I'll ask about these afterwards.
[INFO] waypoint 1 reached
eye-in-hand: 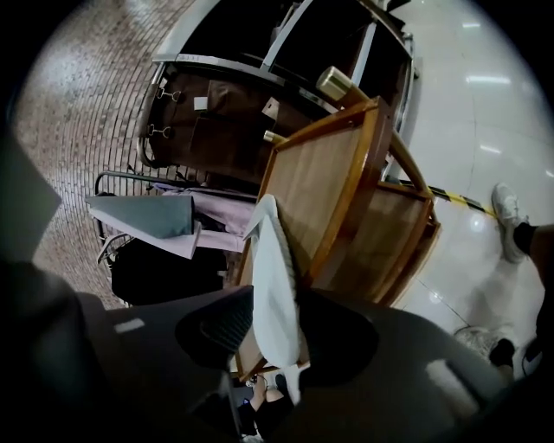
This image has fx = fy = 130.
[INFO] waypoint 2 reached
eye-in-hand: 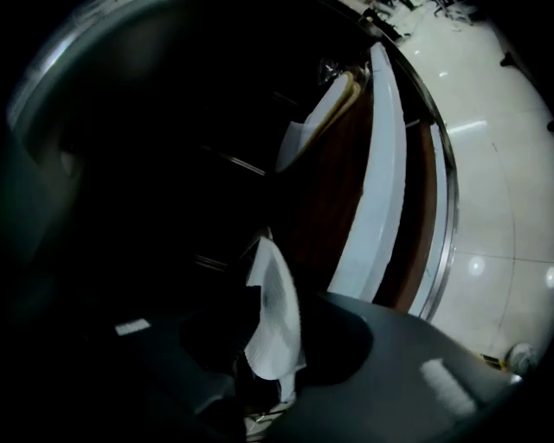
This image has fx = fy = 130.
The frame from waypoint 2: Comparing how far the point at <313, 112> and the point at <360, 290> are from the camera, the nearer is the point at <360, 290>.
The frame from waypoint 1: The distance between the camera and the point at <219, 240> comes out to 0.522 m.
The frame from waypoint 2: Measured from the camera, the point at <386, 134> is 0.076 m away.
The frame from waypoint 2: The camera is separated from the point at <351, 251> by 0.080 m.
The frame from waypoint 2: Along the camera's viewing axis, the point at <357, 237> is 0.080 m out.
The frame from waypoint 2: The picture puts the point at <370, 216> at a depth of 0.076 m.
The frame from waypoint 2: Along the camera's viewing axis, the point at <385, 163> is 0.074 m out.
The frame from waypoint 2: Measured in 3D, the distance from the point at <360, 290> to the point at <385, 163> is 0.090 m.
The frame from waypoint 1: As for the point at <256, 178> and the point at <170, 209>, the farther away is the point at <256, 178>.
